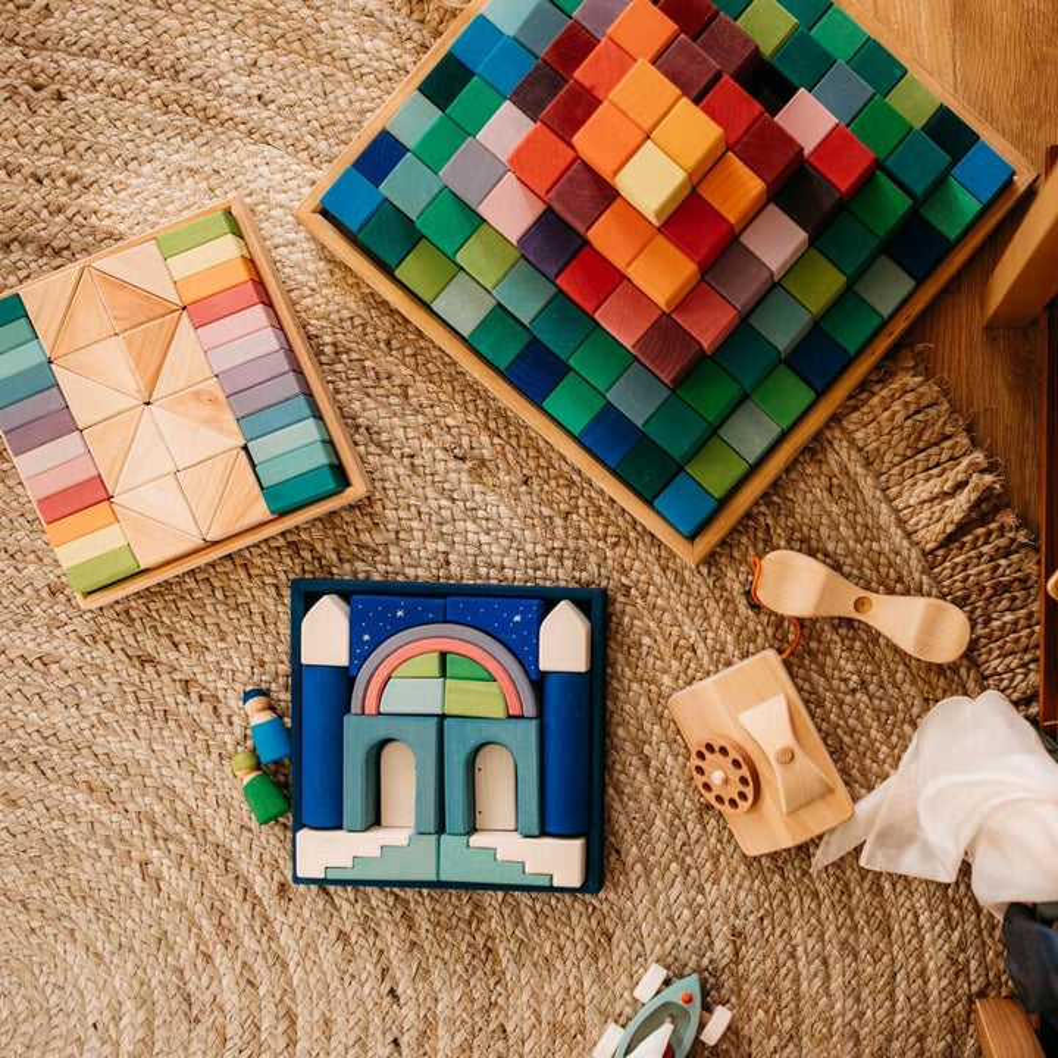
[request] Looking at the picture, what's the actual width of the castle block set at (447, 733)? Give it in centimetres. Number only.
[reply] 24.1
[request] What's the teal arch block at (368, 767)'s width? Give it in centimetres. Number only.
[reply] 7.2
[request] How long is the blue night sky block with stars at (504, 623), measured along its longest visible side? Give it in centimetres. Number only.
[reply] 7.4
